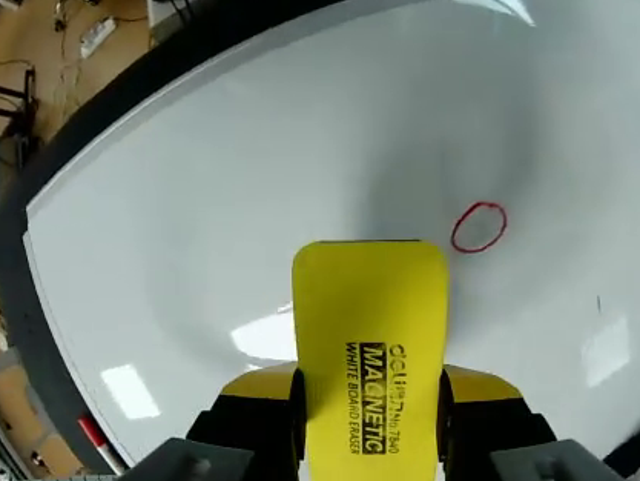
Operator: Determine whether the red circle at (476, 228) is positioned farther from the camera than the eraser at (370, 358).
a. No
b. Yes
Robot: b. Yes
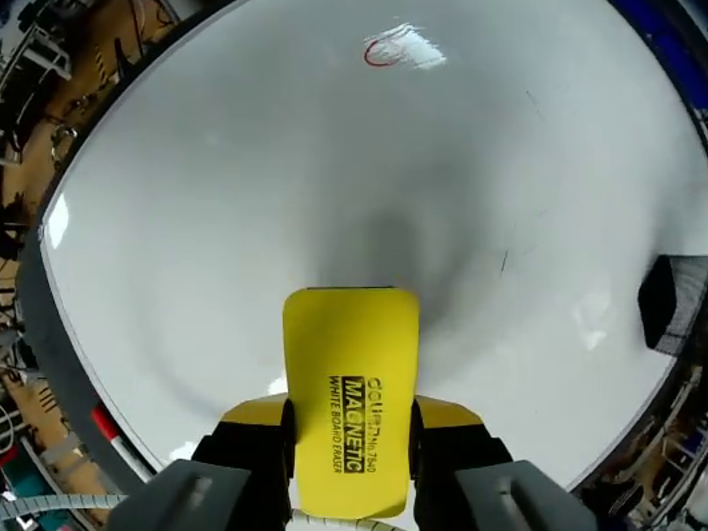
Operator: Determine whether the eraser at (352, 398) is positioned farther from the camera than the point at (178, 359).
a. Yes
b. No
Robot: b. No
